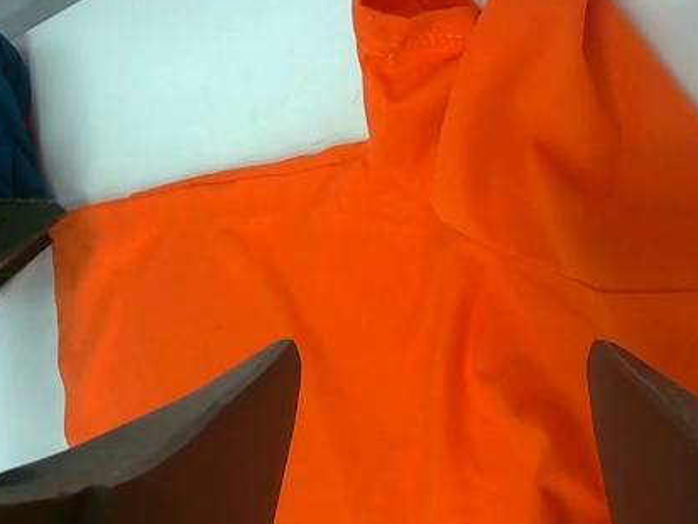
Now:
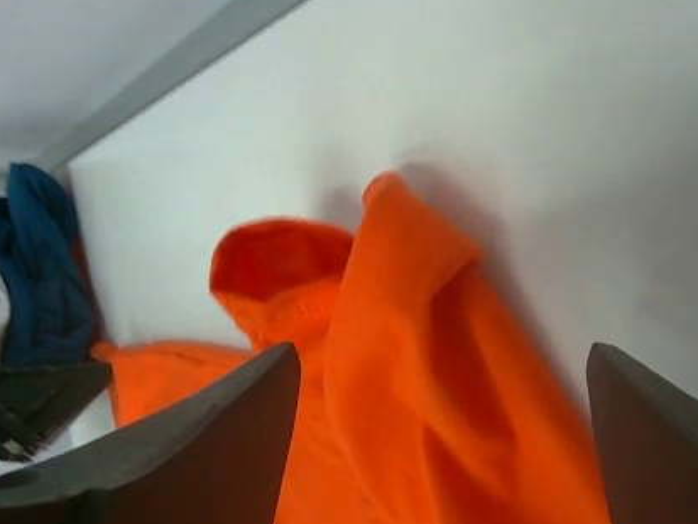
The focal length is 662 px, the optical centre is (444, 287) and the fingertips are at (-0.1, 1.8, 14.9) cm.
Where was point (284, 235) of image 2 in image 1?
out of view
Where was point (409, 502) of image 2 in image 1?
[510, 218]
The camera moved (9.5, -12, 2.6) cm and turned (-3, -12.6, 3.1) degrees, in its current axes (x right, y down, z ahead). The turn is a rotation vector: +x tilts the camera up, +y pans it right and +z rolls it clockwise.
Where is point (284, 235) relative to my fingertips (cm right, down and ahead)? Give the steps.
Same point in image 1: out of view, so can't triangulate
Depth ≈ 23.7 cm
Right of the camera = (x − centre x) × depth ÷ focal length = (284 − 444) × 23.7 ÷ 662 = -5.7 cm
Down from the camera = (y − centre y) × depth ÷ focal length = (235 − 287) × 23.7 ÷ 662 = -1.9 cm
Offset = (right, down, depth) − fingertips = (-5.7, -1.9, 23.7) − (-0.1, 1.8, 14.9) = (-5.6, -3.7, 8.8) cm
If I closed now, would that point be between the fingertips? no
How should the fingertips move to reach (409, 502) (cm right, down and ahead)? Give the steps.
Same point in image 1: (510, 218)
Lens distortion: small
Without the rotation = (510, 218) rotated by (3, 12.6, -3.1) degrees = (659, 171)
Shift in y = 171 − 502 = -331 px
Pixels from centre = 171 − 287 = -116 px
Depth = (focal length × move down − pixels from centre × move ahead) ÷ shift = (662 × (-12) − (-116) × 2.6) ÷ (-331) = (-7944 − (-301.6)) ÷ (-331) = -7642.4 ÷ (-331) = 23.1 cm
Right of the camera = (x − centre x) × depth ÷ focal length = (409 − 444) × 23.1 ÷ 662 = -1.2 cm
Down from the camera = (y − centre y) × depth ÷ focal length = (502 − 287) × 23.1 ÷ 662 = 7.5 cm
Offset = (right, down, depth) − fingertips = (-1.2, 7.5, 23.1) − (-0.1, 1.8, 14.9) = (-1.1, 5.7, 8.2) cm
If I closed now, would that point be between the fingertips? no
